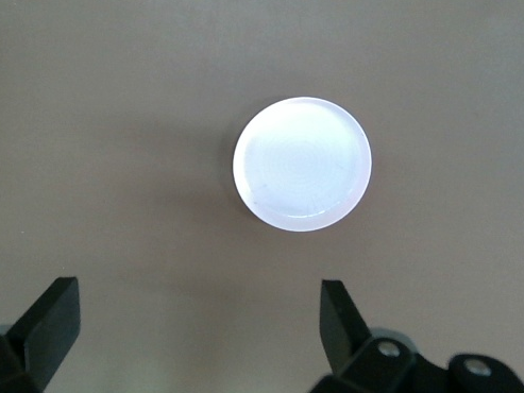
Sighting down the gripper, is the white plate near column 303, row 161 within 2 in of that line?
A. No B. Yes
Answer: A.
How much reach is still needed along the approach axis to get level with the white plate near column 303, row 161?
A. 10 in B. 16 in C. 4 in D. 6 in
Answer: B.
